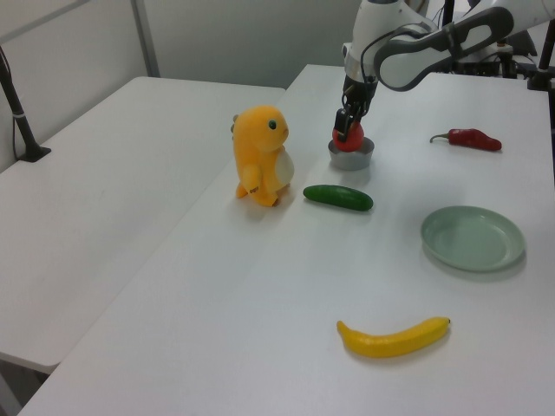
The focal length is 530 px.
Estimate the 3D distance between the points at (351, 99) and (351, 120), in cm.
6.0
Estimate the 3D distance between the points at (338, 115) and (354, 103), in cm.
4.5
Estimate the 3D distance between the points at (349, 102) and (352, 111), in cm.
2.4
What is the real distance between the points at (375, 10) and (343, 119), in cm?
25.6
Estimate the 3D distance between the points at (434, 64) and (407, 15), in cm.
13.8
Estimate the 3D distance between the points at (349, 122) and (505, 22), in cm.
42.5
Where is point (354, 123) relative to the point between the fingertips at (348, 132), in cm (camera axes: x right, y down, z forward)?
1.7, -2.4, 1.4
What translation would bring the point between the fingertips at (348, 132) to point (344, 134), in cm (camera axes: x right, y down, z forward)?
-1.4, 1.2, -4.0
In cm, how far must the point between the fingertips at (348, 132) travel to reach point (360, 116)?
4.8
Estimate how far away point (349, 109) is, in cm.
122.2
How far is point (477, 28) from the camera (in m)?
0.923
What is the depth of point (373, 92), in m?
1.202
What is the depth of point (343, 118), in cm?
121.5
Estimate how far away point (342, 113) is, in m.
1.209
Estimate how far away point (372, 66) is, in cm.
112.9
